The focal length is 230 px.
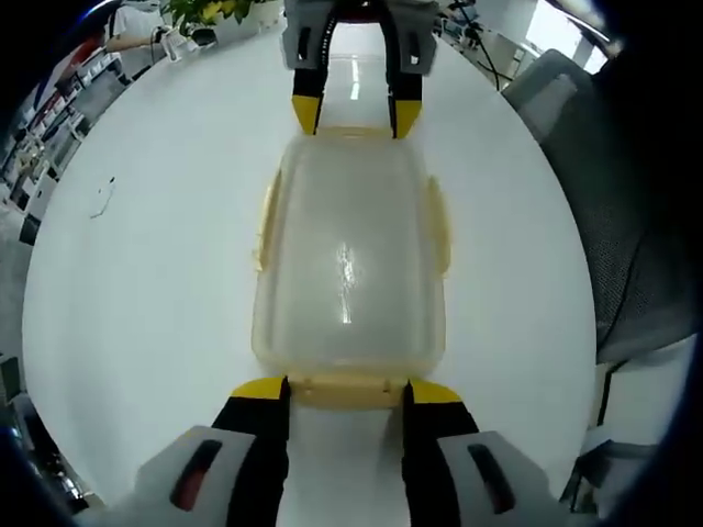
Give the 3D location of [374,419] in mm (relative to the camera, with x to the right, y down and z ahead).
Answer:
(15, 86, 115)

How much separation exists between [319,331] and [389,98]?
172 mm

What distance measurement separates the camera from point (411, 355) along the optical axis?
0.126m

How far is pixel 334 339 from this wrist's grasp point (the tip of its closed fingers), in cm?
1.4

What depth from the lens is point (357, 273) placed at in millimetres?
140

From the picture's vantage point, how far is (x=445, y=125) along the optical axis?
0.627 feet

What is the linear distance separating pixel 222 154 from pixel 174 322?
15.3 cm

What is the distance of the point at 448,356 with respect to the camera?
127mm

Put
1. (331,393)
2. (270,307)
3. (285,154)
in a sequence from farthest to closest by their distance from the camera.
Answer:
(285,154)
(270,307)
(331,393)

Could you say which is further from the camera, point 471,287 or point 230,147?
point 230,147

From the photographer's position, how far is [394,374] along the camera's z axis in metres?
0.116

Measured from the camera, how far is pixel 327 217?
151 millimetres

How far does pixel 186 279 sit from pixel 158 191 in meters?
0.115

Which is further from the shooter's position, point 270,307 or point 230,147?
point 230,147

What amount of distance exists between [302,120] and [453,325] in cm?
17.9

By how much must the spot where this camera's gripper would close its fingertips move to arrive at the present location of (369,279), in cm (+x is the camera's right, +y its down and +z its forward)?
(1.5, -4.6, 1.5)

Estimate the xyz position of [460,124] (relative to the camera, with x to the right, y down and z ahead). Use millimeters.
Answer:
(122, -160, 194)

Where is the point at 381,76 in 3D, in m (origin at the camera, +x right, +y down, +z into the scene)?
(0.044, -0.257, 0.223)

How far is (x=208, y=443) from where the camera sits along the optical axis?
0.046 meters

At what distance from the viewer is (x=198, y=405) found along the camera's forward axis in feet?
0.370

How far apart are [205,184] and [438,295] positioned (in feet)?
0.662

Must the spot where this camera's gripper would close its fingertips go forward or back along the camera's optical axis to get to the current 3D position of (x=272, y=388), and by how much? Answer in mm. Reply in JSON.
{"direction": "back", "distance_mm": 33}

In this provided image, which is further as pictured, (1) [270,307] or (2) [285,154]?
(2) [285,154]

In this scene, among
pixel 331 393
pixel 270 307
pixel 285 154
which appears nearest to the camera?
pixel 331 393

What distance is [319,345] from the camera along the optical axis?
127 millimetres

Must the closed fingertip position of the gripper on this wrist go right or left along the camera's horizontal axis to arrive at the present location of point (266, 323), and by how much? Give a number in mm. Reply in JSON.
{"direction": "left", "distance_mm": 46}

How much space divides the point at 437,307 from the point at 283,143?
0.180 metres
